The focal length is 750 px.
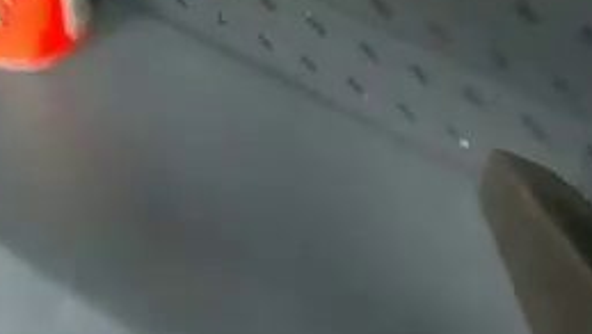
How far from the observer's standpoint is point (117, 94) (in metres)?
0.377

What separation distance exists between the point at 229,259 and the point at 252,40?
0.121m

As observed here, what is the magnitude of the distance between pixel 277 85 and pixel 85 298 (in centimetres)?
15.1

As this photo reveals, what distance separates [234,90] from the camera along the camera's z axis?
38.9cm

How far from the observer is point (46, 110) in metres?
0.366

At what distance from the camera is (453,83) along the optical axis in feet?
1.168

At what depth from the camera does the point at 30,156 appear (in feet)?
1.149

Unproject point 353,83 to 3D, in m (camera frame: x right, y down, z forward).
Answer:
(0.026, -0.041, 0.380)

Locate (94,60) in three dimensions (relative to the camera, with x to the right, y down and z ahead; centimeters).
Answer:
(-10.7, -5.7, 38.7)

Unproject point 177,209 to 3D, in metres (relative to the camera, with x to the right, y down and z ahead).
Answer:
(-0.056, 0.020, 0.345)

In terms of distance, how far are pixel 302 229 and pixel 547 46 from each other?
125mm

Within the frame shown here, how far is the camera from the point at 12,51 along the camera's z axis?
0.366 m

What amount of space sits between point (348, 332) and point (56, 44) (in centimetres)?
20.4

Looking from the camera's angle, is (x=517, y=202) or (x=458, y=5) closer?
(x=517, y=202)

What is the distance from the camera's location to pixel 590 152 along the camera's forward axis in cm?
35.0

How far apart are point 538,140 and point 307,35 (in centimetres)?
11.4

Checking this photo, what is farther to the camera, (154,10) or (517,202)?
(154,10)

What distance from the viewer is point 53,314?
0.308 meters

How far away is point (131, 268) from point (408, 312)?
121mm

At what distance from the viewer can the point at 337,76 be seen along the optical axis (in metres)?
0.382
